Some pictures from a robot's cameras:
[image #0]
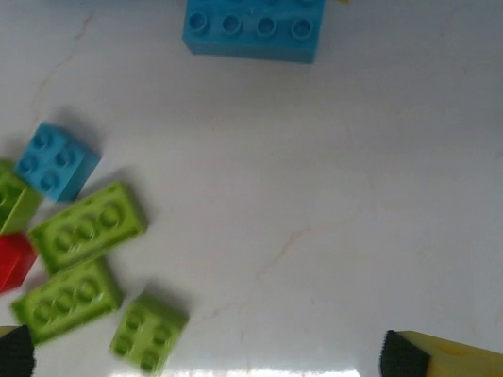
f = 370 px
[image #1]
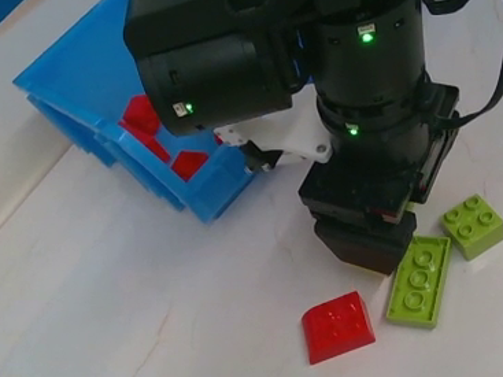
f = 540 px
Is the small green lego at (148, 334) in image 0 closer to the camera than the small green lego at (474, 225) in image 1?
Yes.
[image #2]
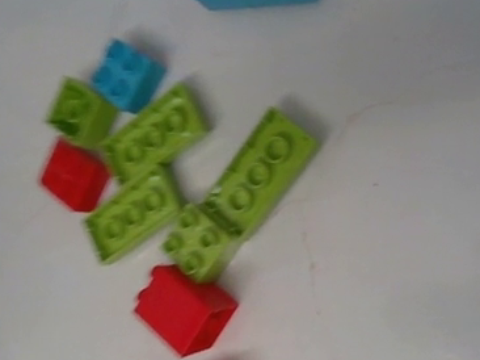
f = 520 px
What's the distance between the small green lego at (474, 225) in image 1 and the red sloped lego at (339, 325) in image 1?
112 mm.
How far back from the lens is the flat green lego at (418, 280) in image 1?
360 mm.
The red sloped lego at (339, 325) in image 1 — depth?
356 mm.
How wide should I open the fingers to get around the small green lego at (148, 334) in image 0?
30 mm.
